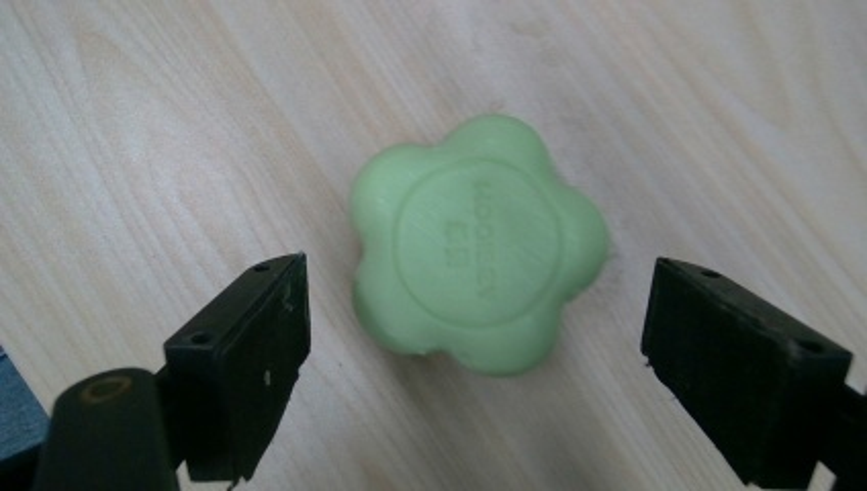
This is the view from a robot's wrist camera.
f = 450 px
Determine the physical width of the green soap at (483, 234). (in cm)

5.7 centimeters

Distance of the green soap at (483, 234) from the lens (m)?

0.101 meters

